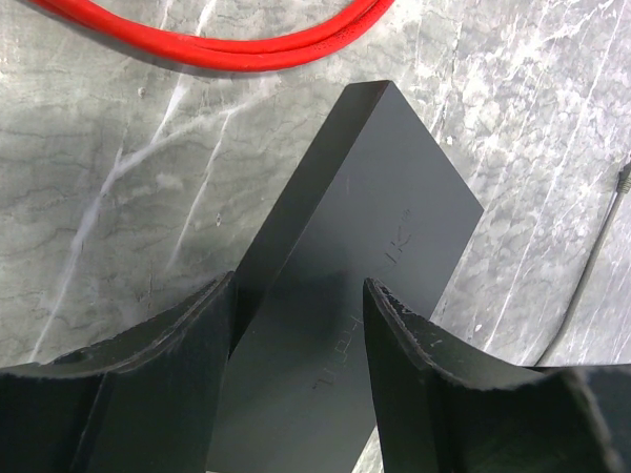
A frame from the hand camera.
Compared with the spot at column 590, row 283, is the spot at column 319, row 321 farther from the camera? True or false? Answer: false
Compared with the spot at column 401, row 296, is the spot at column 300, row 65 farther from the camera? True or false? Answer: false
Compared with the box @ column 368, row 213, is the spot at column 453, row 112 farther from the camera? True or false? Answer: true
